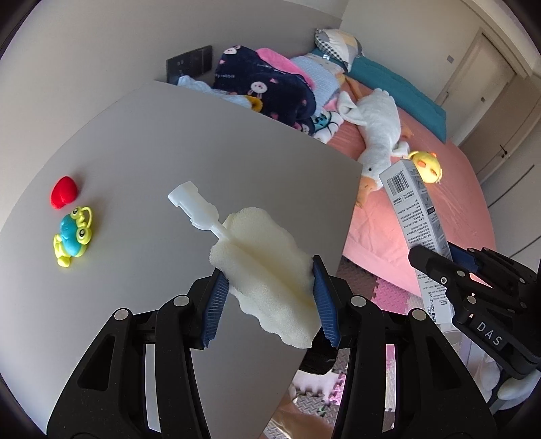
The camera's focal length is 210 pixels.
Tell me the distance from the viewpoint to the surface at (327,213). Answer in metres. 0.264 metres.
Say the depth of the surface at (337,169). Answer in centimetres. 31.1 centimetres.
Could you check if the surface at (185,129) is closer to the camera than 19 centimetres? No.
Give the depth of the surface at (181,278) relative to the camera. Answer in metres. 0.186 metres.
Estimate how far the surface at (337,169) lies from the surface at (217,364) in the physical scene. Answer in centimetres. 30.4 centimetres.
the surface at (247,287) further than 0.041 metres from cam Yes.
